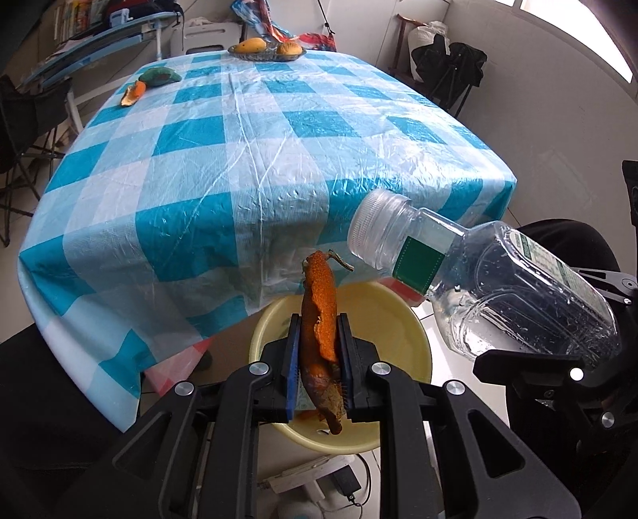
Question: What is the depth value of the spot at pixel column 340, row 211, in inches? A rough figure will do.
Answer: 6

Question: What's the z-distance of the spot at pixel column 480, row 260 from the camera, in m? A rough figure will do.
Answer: 0.08

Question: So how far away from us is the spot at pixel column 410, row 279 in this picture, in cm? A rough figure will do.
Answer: 10

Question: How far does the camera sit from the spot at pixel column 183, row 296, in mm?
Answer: 155

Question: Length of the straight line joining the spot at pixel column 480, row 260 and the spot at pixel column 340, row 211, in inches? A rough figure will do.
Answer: 3

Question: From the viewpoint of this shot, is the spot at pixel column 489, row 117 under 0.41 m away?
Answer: no

